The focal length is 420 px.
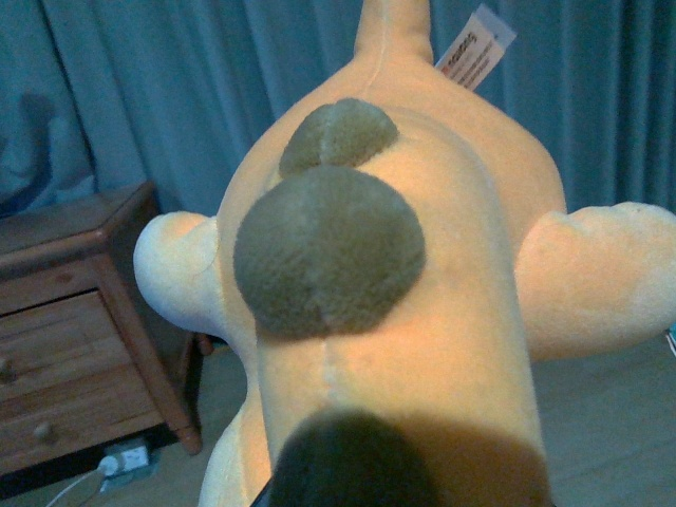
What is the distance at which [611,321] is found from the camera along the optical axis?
0.11m

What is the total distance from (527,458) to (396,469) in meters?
0.02

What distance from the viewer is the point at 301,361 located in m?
0.06

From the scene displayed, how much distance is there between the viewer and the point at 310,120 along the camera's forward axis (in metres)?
0.08

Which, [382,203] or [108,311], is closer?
[382,203]

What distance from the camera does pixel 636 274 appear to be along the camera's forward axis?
110 millimetres

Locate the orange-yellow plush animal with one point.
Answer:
(423, 318)

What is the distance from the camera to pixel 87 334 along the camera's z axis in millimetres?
646

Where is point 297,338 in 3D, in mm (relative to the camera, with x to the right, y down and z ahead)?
(-6, 12, 64)

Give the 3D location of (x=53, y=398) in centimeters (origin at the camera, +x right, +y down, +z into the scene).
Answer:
(-46.1, 22.7, 67.4)

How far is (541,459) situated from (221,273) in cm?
9.9

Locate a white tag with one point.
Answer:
(475, 48)

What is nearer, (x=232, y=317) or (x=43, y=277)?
(x=232, y=317)

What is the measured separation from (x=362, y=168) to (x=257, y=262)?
0.090 ft

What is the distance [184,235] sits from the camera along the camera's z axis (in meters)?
0.15

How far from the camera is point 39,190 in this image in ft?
2.82

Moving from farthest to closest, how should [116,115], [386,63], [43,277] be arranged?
[116,115] > [43,277] > [386,63]

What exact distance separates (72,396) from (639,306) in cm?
79.6

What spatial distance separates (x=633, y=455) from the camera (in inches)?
25.23
